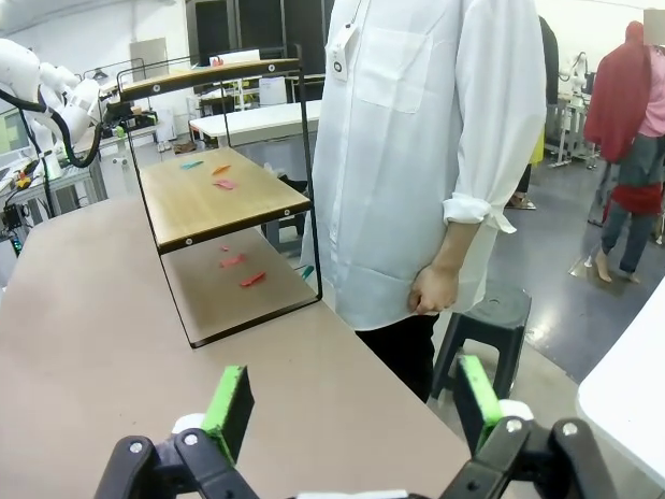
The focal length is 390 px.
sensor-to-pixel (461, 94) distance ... 54 centimetres.
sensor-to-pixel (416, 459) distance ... 34 centimetres.
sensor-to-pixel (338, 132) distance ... 71 centimetres.
